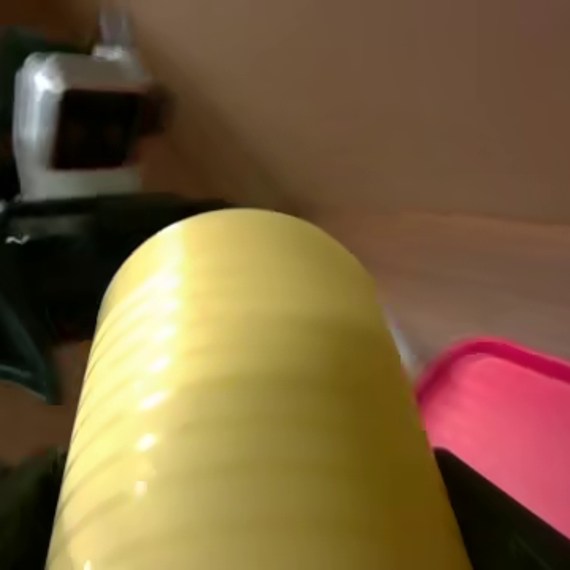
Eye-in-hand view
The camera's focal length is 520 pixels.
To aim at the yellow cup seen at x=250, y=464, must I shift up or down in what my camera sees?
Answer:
up
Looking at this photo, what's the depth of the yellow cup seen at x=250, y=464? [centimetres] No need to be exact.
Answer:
7 centimetres
